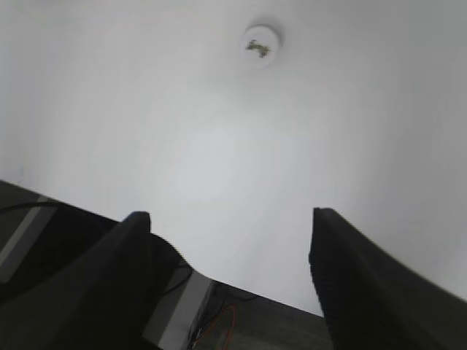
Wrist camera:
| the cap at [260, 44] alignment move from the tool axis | right by 2.3 centimeters / up by 4.5 centimeters |
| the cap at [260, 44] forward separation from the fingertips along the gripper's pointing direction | 15.5 centimeters |
